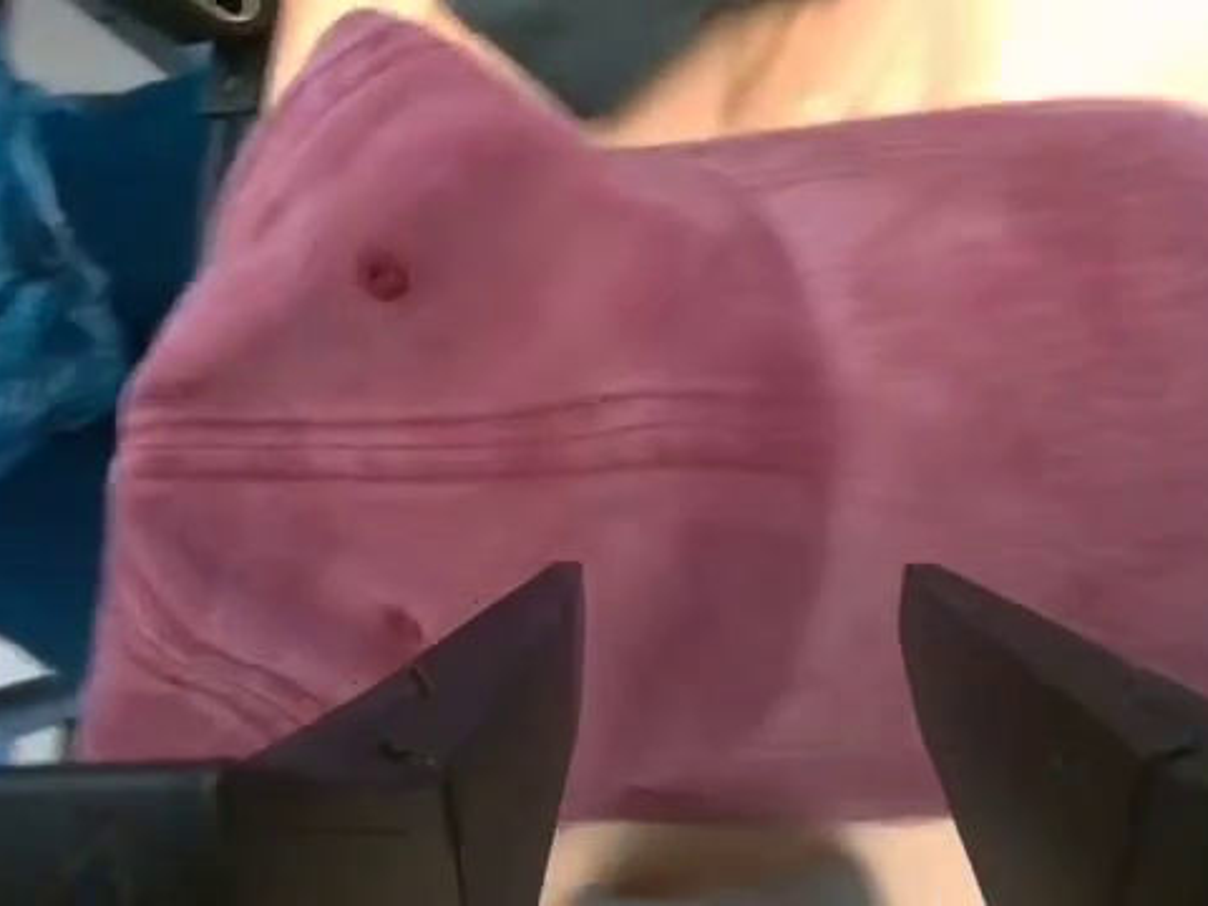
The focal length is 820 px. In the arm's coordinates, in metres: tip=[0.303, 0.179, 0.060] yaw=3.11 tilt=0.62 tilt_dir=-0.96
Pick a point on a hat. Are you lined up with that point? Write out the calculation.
Hat: pixel (743, 368)
Spot straight below the gripper: (850, 582)
Error right in the picture ≈ -0.009 m
Error up in the picture ≈ 0.038 m
Picture right, in the arm's axes = (cos(yaw), sin(yaw)) = (cos(3.11), sin(3.11)) = (-1.000, 0.032)
Picture up, in the arm's axes = (-sin(yaw), cos(yaw)) = (-0.032, -1.000)
Move = error right * picture right + error up * picture up = -0.009 * (-1.000, 0.032) + 0.038 * (-0.032, -1.000) = (0.008, -0.038) m
Goal = tip + move = (0.303, 0.179) + (0.008, -0.038) = (0.311, 0.141) m
Distance to move = sqrt(0.008^2 + (-0.038)^2) = 0.039 m
Lined up (within 0.02 m)? 0.039 >= 0.02, so no
